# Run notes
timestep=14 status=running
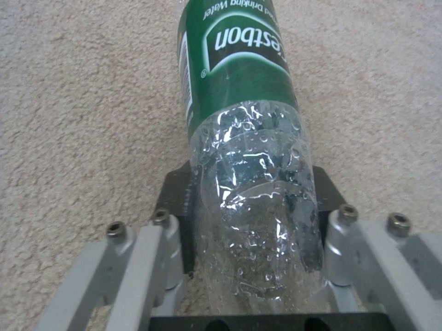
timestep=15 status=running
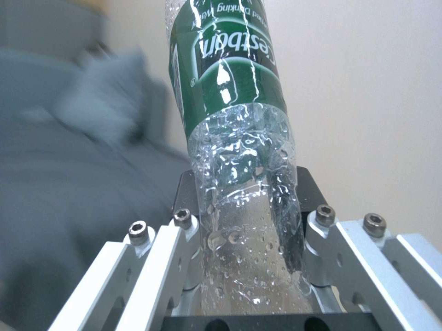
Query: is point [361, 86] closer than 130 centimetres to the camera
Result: Yep.
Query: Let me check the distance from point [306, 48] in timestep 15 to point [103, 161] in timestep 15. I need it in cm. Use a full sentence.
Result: Point [306, 48] in timestep 15 and point [103, 161] in timestep 15 sit about 78.5 centimetres from each other.
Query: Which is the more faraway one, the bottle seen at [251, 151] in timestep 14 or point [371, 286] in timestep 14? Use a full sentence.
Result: Of the bottle seen at [251, 151] in timestep 14 and point [371, 286] in timestep 14, the more distant from the viewpoint is the bottle seen at [251, 151] in timestep 14.
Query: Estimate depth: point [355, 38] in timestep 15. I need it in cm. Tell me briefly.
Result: Point [355, 38] in timestep 15 is at a depth of 68.8 centimetres.
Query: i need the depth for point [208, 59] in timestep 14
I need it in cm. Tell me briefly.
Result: The depth at point [208, 59] in timestep 14 is 10.9 centimetres.
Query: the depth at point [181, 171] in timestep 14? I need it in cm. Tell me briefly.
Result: Point [181, 171] in timestep 14 sits 11.4 centimetres from the camera.
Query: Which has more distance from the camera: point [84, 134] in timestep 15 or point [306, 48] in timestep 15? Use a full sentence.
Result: Of point [306, 48] in timestep 15 and point [84, 134] in timestep 15, the one sitting further away is point [84, 134] in timestep 15.
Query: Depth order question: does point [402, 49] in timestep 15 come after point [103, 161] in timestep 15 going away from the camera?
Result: Nope.
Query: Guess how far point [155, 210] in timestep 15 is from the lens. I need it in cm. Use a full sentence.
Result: Seen from the camera, point [155, 210] in timestep 15 lies at a depth of 59.3 centimetres.
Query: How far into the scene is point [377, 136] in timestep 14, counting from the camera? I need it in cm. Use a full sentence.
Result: From where the picture was taken, point [377, 136] in timestep 14 is about 16.2 centimetres away.
